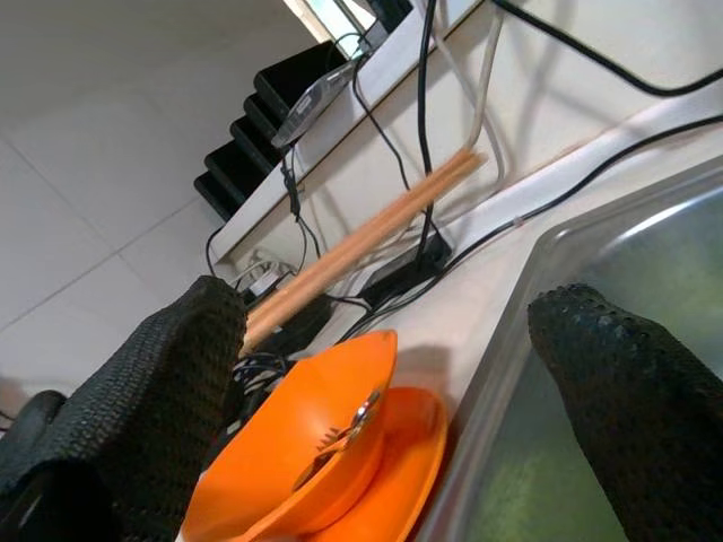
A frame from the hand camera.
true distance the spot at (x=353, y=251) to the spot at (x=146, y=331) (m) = 0.160
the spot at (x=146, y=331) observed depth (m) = 0.072
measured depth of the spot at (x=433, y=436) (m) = 0.278
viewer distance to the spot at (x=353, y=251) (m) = 0.228
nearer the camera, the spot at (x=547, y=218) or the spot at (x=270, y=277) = spot at (x=547, y=218)
